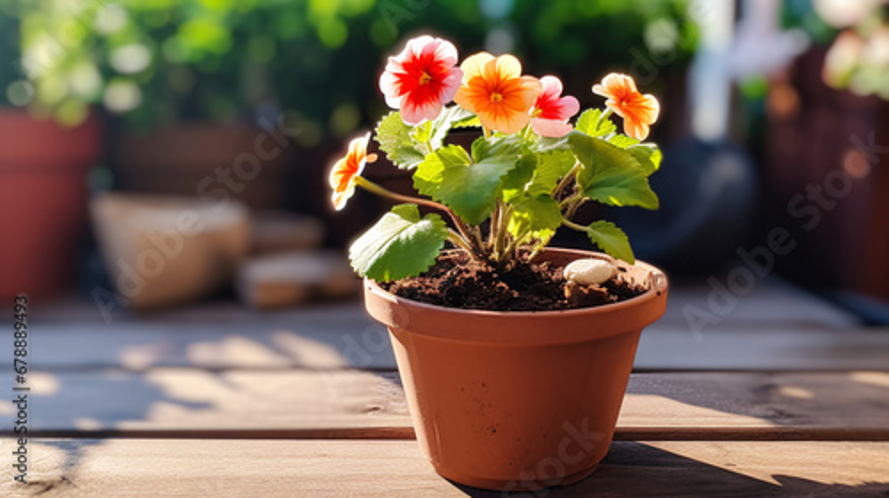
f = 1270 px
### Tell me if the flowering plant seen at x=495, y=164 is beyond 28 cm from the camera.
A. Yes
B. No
A.

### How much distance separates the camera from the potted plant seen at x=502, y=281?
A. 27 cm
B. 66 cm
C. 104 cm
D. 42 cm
B.

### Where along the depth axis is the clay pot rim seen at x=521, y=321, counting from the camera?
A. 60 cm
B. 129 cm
A.

